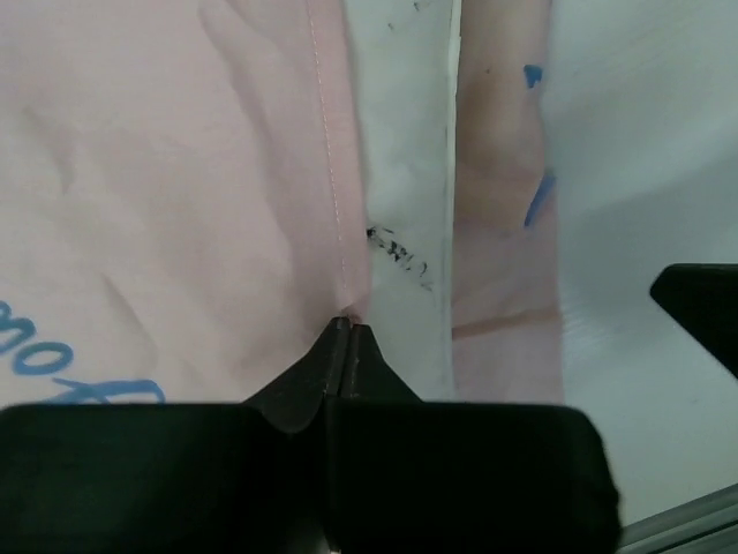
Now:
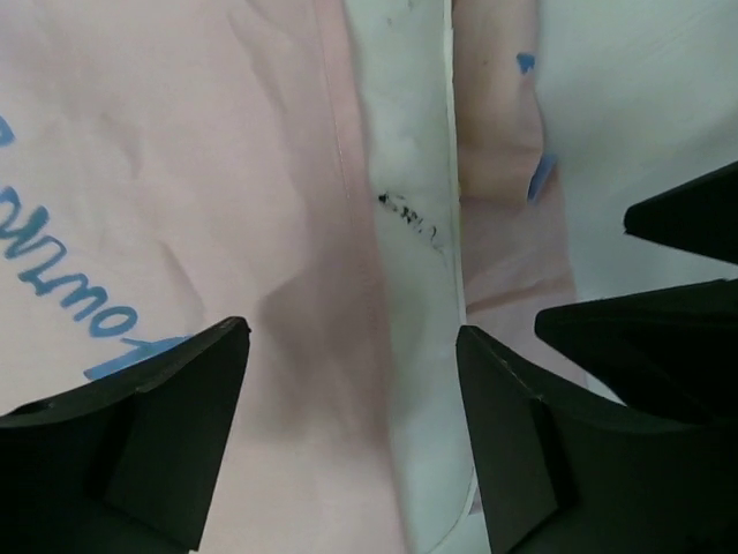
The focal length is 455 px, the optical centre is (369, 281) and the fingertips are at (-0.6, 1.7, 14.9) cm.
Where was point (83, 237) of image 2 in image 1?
[5, 259]
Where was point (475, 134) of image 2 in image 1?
[471, 150]
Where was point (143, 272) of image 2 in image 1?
[79, 305]
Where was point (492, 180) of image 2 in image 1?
[486, 202]
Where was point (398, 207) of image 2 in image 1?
[385, 242]
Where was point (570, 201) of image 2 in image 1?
[564, 225]
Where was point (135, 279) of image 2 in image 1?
[69, 312]
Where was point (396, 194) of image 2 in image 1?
[384, 227]
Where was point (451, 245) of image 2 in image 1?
[441, 282]
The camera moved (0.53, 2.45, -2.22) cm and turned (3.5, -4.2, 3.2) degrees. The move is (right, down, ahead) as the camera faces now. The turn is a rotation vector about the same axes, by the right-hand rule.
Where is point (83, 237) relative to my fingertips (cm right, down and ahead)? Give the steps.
In image 1: (5, 259)
Lens distortion: small
Corrected for the turn = (5, 259) rotated by (-3.5, 4.2, -3.2) degrees = (57, 306)
Parallax in y = 306 - 237 = 69 px
Pixels from centre = 306 - 281 = 25 px
Depth = (focal length * move down - pixels from centre * move ahead) / parallax = (455 * 2.45 - 25 * (-2.22)) / 69 = (1114.75 - (-55.5)) / 69 = 1170.25 / 69 = 17.0 cm
Right of the camera = (x - centre x) * depth / focal length = (83 - 369) * 17.0 / 455 = -10.7 cm
Down from the camera = (y - centre y) * depth / focal length = (237 - 281) * 17.0 / 455 = -1.6 cm
Offset = (right, down, depth) - fingertips = (-10.7, -1.6, 17.0) - (-0.6, 1.7, 14.9) = (-10.1, -3.3, 2.1) cm
Between the fingers? no
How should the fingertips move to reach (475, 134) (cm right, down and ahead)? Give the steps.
In image 1: (471, 150)
Lens distortion: small
Corrected for the turn = (471, 150) rotated by (-3.5, 4.2, -3.2) degrees = (498, 171)
Parallax in y = 171 - 134 = 37 px
Pixels from centre = 171 - 281 = -110 px
Depth = (focal length * move down - pixels from centre * move ahead) / parallax = (455 * 2.45 - (-110) * (-2.22)) / 37 = (1114.75 - 244.2) / 37 = 870.55 / 37 = 23.5 cm
Right of the camera = (x - centre x) * depth / focal length = (475 - 369) * 23.5 / 455 = 5.5 cm
Down from the camera = (y - centre y) * depth / focal length = (134 - 281) * 23.5 / 455 = -7.6 cm
Offset = (right, down, depth) - fingertips = (5.5, -7.6, 23.5) - (-0.6, 1.7, 14.9) = (6.1, -9.3, 8.6) cm
Between the fingers? no
